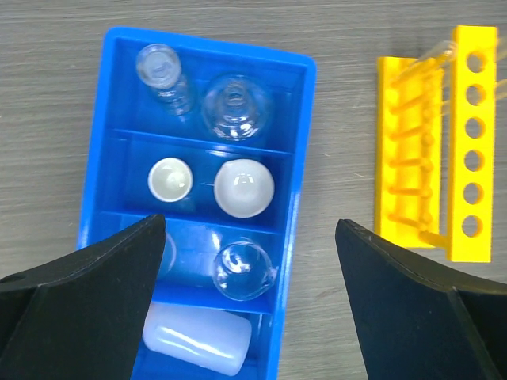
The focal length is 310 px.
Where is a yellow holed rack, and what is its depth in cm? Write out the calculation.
Position in the image: (402, 193)
Endpoints: (432, 246), (437, 45)
Apparent span = sqrt((437 - 432)**2 + (246 - 45)**2) = 201 px
True span ~ 21.3 cm
Depth = focal length * true span / apparent span = 310 * 21.3 / 201 = 32.9 cm
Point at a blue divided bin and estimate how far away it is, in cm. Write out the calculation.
Position in the image: (135, 134)
Endpoints: (83, 190), (296, 218)
Apparent span = sqrt((296 - 83)**2 + (218 - 190)**2) = 215 px
True span ~ 19.6 cm
Depth = focal length * true span / apparent span = 310 * 19.6 / 215 = 28.3 cm
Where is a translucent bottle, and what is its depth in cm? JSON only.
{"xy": [157, 62], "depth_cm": 27.5}
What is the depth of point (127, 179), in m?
0.358
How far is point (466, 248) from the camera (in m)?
0.294
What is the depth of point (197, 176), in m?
0.366
